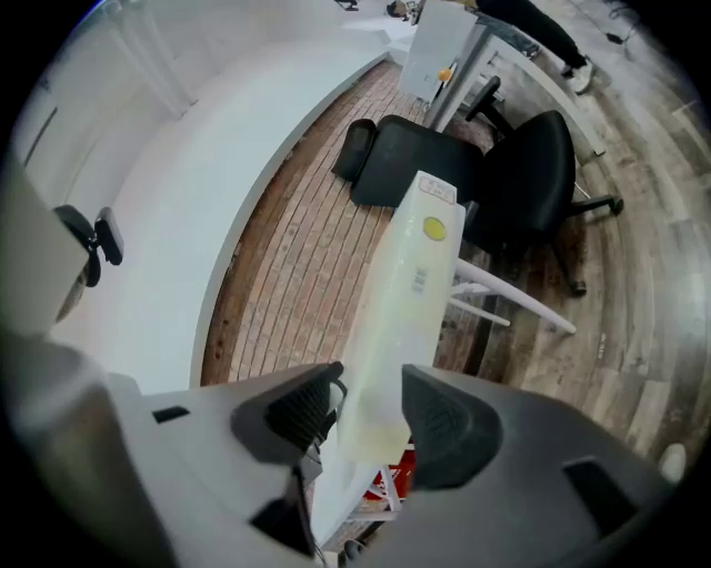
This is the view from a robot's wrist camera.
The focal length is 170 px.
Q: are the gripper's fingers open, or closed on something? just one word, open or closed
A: closed
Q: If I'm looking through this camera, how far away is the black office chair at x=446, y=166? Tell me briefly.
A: About 64.3 cm from the camera.
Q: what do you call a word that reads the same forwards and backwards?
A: it's called a palindrome.
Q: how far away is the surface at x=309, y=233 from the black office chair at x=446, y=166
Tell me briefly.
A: I get 73.0 cm.
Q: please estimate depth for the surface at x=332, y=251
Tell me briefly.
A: It's 78.9 cm away.
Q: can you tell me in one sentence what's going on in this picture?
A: a gripper has a long, pale package with a yellow dot between its fingers, with a black office chair, white furniture and a patterned floor behind it.
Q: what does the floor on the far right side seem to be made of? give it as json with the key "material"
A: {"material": "wood or wood-look planks"}
